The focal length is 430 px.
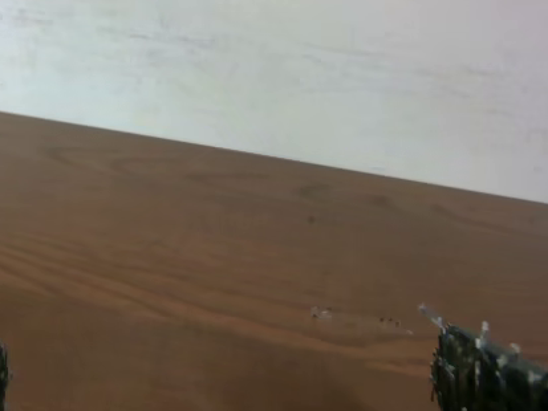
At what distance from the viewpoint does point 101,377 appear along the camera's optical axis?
0.265 m

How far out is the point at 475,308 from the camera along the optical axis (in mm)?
408

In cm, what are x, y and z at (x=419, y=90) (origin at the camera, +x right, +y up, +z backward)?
(17.8, 14.2, -56.8)

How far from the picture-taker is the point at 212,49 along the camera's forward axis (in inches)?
21.44

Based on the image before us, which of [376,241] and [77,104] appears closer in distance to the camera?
[376,241]

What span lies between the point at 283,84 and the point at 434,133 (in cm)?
20.6

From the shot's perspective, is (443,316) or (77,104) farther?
(77,104)

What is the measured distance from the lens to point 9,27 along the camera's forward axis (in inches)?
21.05

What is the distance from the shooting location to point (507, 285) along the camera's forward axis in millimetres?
450

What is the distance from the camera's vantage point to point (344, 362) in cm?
32.2

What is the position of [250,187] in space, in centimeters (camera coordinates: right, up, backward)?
(-3.1, 2.2, -53.6)

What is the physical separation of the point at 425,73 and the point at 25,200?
19.22 inches

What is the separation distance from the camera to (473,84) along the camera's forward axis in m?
0.563

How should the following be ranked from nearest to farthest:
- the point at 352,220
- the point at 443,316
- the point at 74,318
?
the point at 74,318 → the point at 443,316 → the point at 352,220

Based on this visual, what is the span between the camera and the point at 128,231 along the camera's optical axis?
0.409 meters

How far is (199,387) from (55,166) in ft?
1.157

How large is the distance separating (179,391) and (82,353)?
7.3 centimetres

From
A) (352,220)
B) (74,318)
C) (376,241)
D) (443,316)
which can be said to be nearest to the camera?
(74,318)

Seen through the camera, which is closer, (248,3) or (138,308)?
(138,308)

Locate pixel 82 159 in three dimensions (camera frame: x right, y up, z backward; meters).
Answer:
(-0.243, 0.059, -0.521)

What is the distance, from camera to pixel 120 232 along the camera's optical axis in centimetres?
40.6

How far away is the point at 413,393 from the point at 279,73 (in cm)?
40.0

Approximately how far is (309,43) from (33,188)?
37.0cm
